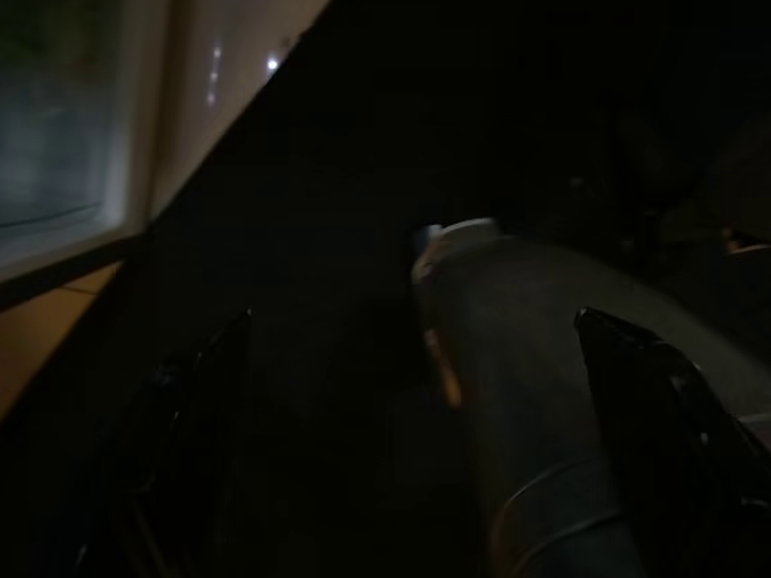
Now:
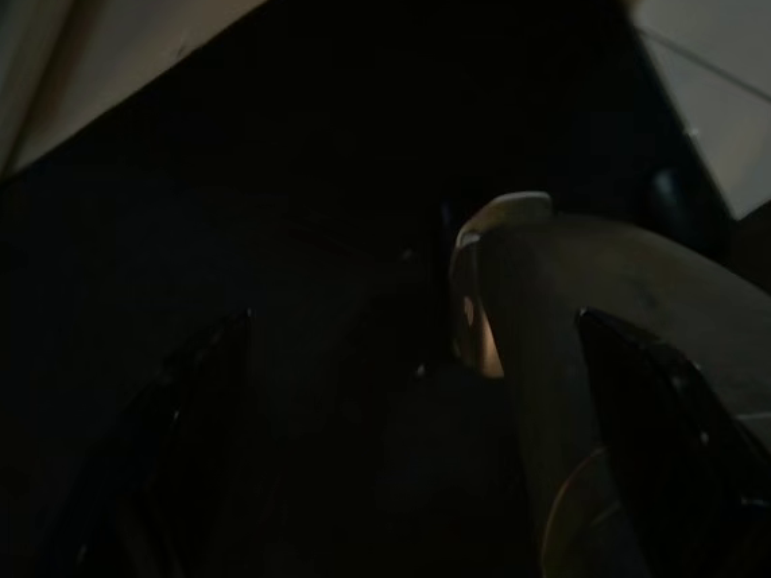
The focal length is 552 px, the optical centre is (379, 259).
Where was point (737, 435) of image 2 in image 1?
on the gripper
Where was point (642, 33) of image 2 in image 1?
out of view
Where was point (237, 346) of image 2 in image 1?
on the gripper
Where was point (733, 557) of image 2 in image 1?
on the gripper
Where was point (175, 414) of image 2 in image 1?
on the gripper
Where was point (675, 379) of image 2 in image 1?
on the gripper
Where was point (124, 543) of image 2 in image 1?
on the gripper
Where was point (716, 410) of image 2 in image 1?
on the gripper
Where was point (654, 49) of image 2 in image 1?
out of view
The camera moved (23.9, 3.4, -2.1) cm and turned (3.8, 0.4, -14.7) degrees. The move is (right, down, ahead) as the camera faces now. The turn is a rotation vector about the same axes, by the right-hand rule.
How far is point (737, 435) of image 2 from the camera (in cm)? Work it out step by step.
Match in image 1: it moves with the camera, so can't triangulate
Depth by eye ≈ 7.3 cm
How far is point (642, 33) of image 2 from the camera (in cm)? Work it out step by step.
Match in image 1: out of view, so can't triangulate
Depth by eye ≈ 60.8 cm
